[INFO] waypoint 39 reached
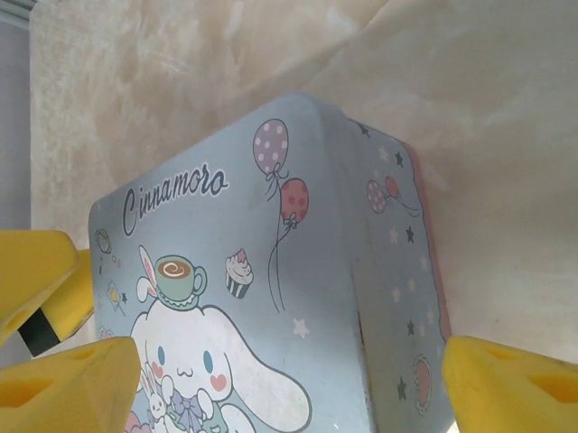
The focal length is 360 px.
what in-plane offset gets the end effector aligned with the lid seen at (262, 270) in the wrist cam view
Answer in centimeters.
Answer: Left by 0.9cm, then up by 1.1cm.
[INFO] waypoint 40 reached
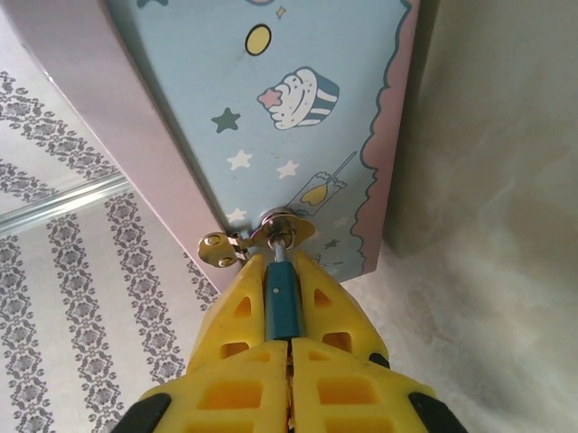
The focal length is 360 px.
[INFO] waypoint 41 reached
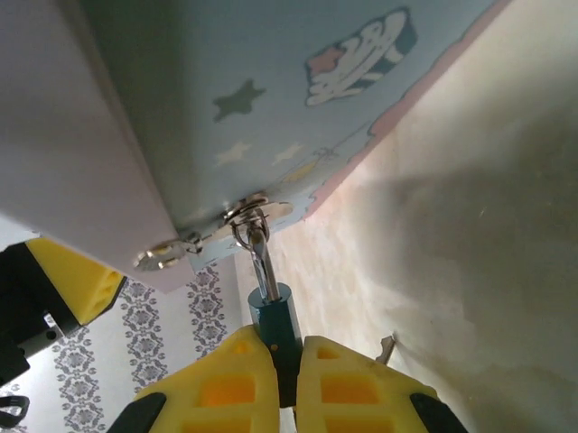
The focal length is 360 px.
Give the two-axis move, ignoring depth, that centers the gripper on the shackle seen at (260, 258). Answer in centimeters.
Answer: Left by 0.7cm, then up by 2.9cm.
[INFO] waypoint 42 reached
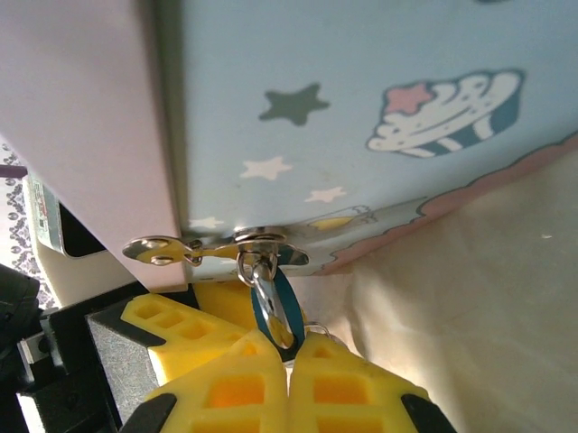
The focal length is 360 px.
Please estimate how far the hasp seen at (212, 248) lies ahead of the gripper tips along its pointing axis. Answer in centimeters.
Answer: 1.6cm.
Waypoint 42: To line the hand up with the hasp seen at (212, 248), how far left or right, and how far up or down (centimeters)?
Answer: Left by 2.1cm, then up by 2.3cm.
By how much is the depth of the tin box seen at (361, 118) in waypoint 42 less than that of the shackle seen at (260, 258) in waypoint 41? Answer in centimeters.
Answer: 3.3cm.
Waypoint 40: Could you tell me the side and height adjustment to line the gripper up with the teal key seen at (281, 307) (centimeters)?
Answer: Left by 0.2cm, then up by 1.0cm.
